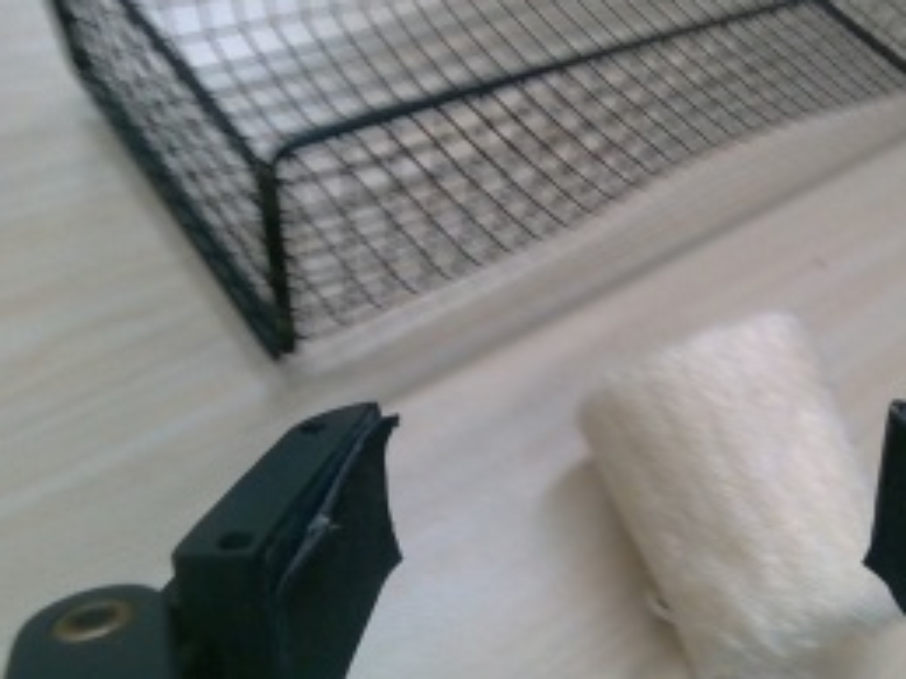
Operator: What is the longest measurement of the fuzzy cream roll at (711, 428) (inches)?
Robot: I'd say 3.1 inches.
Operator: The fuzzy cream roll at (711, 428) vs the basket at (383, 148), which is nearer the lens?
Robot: the fuzzy cream roll
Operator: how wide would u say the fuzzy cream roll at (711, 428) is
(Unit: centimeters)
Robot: The fuzzy cream roll at (711, 428): about 5.3 centimeters.
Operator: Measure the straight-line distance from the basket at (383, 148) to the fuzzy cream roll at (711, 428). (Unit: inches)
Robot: Roughly 7.1 inches in a straight line.
